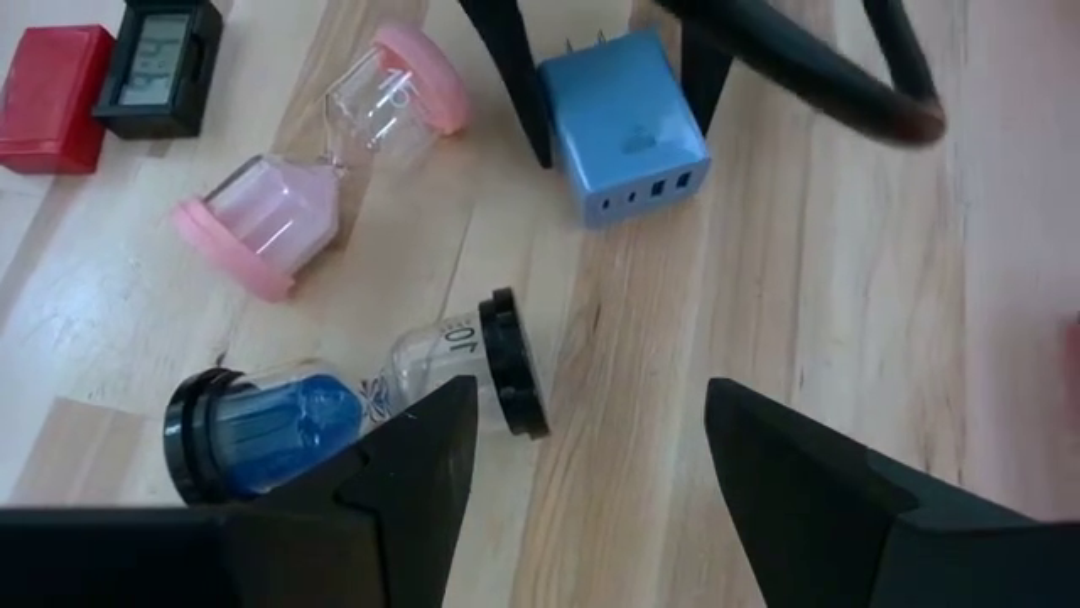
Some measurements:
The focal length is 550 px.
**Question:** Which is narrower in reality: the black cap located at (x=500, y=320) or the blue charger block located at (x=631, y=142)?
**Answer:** black cap

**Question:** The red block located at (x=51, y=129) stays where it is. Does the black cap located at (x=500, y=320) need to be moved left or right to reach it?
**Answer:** left

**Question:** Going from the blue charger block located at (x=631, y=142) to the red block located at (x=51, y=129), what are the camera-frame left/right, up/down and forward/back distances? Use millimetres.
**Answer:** left 222; up 15; forward 33

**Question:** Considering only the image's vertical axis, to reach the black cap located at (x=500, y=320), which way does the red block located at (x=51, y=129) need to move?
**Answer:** down

